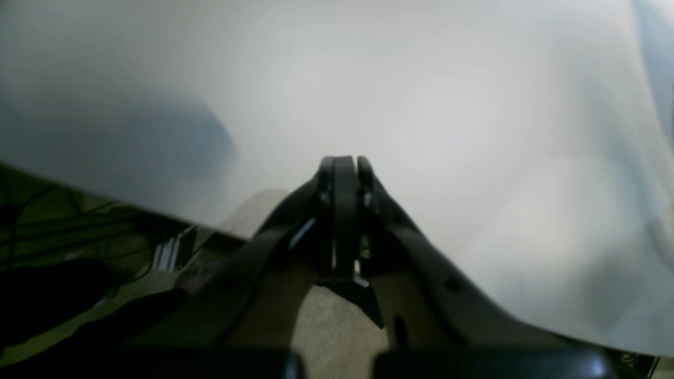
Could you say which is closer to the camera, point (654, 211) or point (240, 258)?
point (240, 258)

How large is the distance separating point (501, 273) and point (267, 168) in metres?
0.167

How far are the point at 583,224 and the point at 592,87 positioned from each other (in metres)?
0.090

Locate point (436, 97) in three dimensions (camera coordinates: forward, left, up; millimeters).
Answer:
(184, -61, 62)

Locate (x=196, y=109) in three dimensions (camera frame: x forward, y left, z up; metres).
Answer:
(0.183, 0.094, 0.054)

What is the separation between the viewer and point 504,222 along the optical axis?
0.609ft

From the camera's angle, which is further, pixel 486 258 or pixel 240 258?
pixel 486 258

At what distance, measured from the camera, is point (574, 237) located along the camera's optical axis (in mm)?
186

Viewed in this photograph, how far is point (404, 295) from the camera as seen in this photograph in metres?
0.074

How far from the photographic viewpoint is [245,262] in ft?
0.230

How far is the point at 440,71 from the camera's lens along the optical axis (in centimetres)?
18.4

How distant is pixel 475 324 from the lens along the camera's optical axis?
5.5 cm

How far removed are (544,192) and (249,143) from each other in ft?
0.635

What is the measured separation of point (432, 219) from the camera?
0.608 feet

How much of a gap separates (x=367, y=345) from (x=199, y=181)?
3.069ft

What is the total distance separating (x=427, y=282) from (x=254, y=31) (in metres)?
0.188

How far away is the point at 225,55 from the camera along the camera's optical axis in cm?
18.3

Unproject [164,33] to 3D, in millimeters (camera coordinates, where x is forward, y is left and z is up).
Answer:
(183, 115, 102)

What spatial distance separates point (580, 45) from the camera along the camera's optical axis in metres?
0.184

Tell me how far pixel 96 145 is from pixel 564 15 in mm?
316
